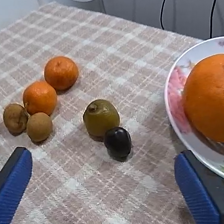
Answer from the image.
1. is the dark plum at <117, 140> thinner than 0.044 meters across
yes
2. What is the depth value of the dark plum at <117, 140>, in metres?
about 0.183 meters
